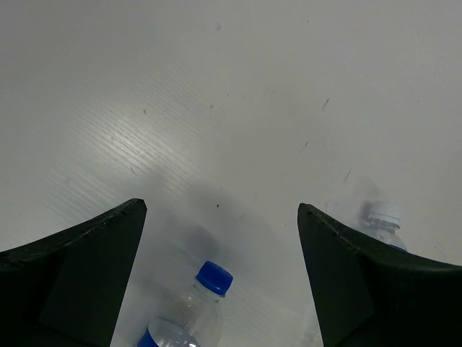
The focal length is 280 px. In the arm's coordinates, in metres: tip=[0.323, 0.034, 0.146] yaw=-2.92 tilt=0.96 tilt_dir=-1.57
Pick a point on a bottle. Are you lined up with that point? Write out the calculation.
Bottle: pixel (186, 321)
Spot straight below the gripper: (185, 199)
Offset right in the picture ≈ 0.003 m
Offset up in the picture ≈ -0.118 m
Picture right, in the arm's axes = (cos(yaw), sin(yaw)) = (cos(-2.92), sin(-2.92)) = (-0.976, -0.220)
Picture up, in the arm's axes = (-sin(yaw), cos(yaw)) = (0.220, -0.976)
Move = offset right · picture right + offset up · picture up = 0.003 · (-0.976, -0.220) + (-0.118) · (0.220, -0.976) = (-0.029, 0.115) m
New position = tip + move = (0.323, 0.034) + (-0.029, 0.115) = (0.294, 0.149) m
Length of the move = √((-0.029)² + 0.115²) = 0.119 m
Lined up (within 0.02 m)? 0.119 ≥ 0.02, so no
